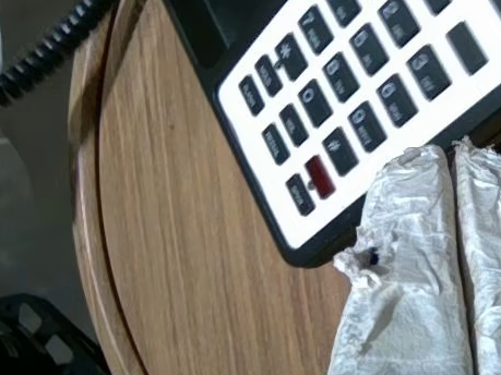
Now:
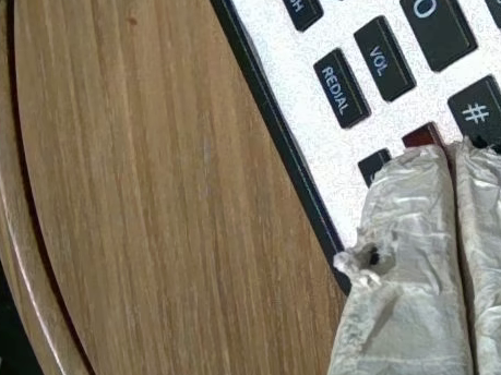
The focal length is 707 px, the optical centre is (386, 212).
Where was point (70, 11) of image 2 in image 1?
[134, 125]
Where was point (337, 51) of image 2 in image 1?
[272, 124]
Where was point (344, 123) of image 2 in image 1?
[279, 163]
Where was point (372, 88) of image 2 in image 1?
[289, 141]
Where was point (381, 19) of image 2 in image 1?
[290, 104]
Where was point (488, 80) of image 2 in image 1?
[338, 128]
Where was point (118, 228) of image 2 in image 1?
[162, 261]
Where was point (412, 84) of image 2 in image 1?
[307, 136]
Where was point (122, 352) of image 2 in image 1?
[164, 349]
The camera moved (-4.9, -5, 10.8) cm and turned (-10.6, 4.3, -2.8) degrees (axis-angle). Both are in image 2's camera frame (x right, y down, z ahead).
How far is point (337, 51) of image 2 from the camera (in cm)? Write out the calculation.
In image 1: (272, 124)
Lens distortion: small
Corrected for the turn = (272, 124) rotated by (10.6, -4.3, 2.8) degrees = (219, -23)
Shift in x = 219 - 337 = -118 px
Pixels from centre = 219 - 386 = -167 px
Depth = (focal length * move right - pixels from centre * move ahead) / shift = (707 * (-4.9) - (-167) * 10.8) / (-118) = (-3464.3 - (-1803.6)) / (-118) = -1660.7 / (-118) = 14.1 cm
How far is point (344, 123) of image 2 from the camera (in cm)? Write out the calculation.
In image 1: (279, 163)
Lens distortion: small
Corrected for the turn = (279, 163) rotated by (10.6, -4.3, 2.8) degrees = (226, 20)
Shift in x = 226 - 344 = -118 px
Pixels from centre = 226 - 386 = -160 px
Depth = (focal length * move right - pixels from centre * move ahead) / shift = (707 * (-4.9) - (-160) * 10.8) / (-118) = (-3464.3 - (-1728)) / (-118) = -1736.3 / (-118) = 14.7 cm
